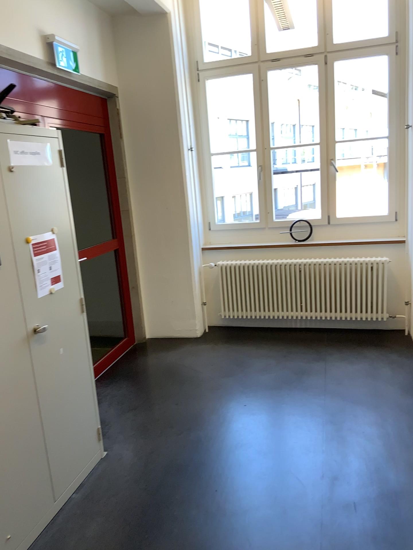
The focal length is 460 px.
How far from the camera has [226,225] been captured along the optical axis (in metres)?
4.93

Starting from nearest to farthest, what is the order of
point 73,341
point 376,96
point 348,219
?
1. point 73,341
2. point 376,96
3. point 348,219

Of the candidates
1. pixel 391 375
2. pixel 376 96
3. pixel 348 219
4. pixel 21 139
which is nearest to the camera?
pixel 21 139

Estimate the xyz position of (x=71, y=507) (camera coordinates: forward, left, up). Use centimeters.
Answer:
(233, 68, -121)

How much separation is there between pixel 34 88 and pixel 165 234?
1827 millimetres

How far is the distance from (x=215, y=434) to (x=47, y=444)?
1.07m

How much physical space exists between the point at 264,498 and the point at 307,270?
2.56 metres

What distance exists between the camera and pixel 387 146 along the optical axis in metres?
4.28

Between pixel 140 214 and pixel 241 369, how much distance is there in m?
1.82

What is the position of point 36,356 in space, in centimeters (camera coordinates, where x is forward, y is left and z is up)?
(216, 80, -41)

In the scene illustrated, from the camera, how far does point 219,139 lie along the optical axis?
187 inches

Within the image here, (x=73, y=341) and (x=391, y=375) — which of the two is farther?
(x=391, y=375)

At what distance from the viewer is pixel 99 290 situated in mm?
4672

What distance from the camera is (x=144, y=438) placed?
9.49 ft

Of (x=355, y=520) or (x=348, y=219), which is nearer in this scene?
(x=355, y=520)

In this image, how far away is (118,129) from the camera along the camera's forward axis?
427cm

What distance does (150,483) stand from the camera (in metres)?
2.45

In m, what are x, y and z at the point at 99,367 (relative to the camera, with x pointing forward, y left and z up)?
(4.03, 0.94, -0.87)

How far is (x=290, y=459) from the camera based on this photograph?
2.56 meters

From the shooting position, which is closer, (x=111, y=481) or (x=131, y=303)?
(x=111, y=481)

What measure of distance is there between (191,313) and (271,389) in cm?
144

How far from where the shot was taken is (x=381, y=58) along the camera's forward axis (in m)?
4.14

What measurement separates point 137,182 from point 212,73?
1323 millimetres
